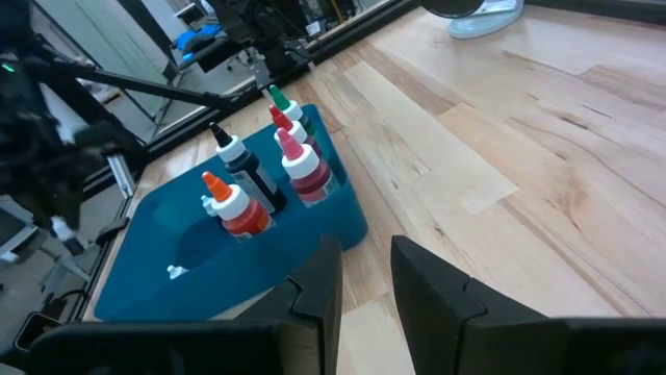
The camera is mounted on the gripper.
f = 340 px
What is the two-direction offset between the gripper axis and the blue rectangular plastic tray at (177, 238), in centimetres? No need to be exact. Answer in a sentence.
It's 21 cm left and 15 cm down.
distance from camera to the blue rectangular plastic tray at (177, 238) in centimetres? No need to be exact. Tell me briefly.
43 cm.
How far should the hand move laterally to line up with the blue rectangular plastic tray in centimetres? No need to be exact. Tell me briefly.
About 21 cm left, I think.
